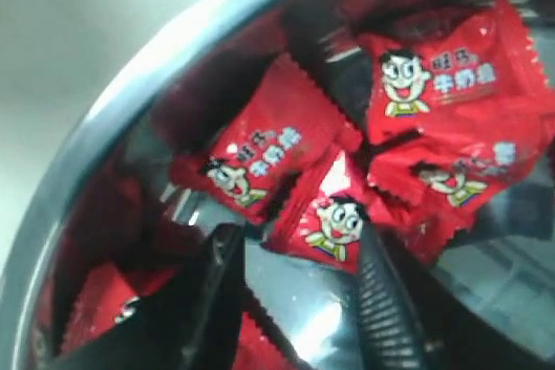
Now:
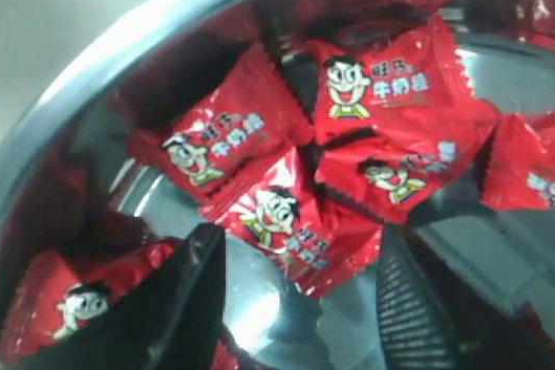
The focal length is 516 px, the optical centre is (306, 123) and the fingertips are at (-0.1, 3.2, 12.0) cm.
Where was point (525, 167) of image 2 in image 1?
out of view
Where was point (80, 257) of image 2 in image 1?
[136, 271]
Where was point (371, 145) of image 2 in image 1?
[424, 146]
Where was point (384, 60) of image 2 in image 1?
[445, 51]
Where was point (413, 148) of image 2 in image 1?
[466, 151]
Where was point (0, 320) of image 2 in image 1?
[60, 334]
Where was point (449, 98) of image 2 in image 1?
[520, 88]
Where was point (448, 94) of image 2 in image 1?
[518, 85]
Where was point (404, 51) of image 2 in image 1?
[467, 40]
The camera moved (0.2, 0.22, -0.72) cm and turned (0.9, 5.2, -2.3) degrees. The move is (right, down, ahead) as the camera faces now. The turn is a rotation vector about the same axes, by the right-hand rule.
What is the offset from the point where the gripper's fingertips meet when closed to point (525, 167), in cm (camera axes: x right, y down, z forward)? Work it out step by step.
In image 1: out of view, so can't triangulate
Depth ≈ 12.2 cm
Right of the camera = (x − centre x) × depth ÷ focal length = (525 − 306) × 12.2 ÷ 516 = 5.2 cm
Down from the camera = (y − centre y) × depth ÷ focal length = (167 − 123) × 12.2 ÷ 516 = 1.0 cm
From the fingertips = (right, down, depth) − fingertips = (5.2, 1.0, 12.2) − (-0.1, 3.2, 12.0) = (5.3, -2.2, 0.2) cm
Between the fingers? no
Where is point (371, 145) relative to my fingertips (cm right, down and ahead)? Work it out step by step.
In image 1: (424, 146)
Lens distortion: small
Without the rotation = (424, 146) rotated by (-0.9, -5.2, 2.3) degrees = (375, 157)
Disparity in y = 157 − 145 = 12 px
Pixels from centre = 157 − 123 = 34 px
Depth = (focal length × move down − pixels from centre × move ahead) ÷ disparity = (516 × 0.22 − 34 × (-0.72)) ÷ 12 = (113.52 − (-24.48)) ÷ 12 = 138 ÷ 12 = 11.5 cm
Right of the camera = (x − centre x) × depth ÷ focal length = (371 − 306) × 11.5 ÷ 516 = 1.4 cm
Down from the camera = (y − centre y) × depth ÷ focal length = (145 − 123) × 11.5 ÷ 516 = 0.5 cm
From the fingertips = (right, down, depth) − fingertips = (1.4, 0.5, 11.5) − (-0.1, 3.2, 12.0) = (1.5, -2.7, -0.5) cm
Between the fingers? no
